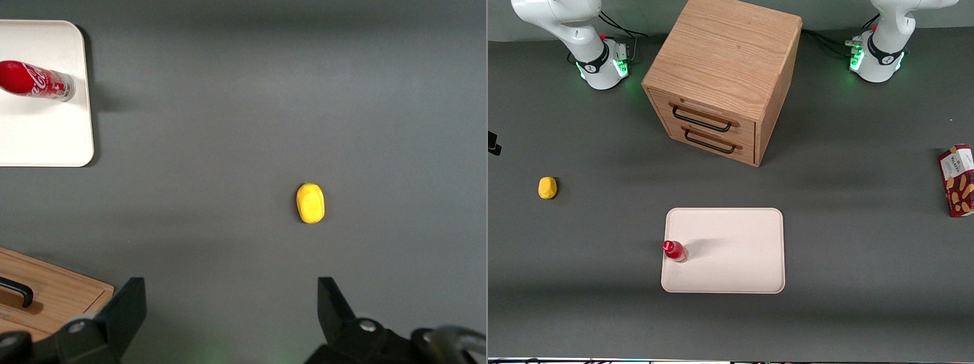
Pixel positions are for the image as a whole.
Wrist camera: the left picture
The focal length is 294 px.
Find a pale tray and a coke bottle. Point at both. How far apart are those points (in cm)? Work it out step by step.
Pale tray: pixel (45, 129), depth ≈ 56.1 cm
Coke bottle: pixel (35, 81), depth ≈ 44.9 cm
Offset in the image plane ≈ 8.1 cm
Depth offset = 56.1 − 44.9 = 11.2 cm
Total distance = √(offset in the image plane² + depth offset²) = √(8.1² + 11.2²) = 13.8 cm
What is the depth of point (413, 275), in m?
0.621
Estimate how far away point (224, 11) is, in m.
0.522
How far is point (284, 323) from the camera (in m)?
0.644
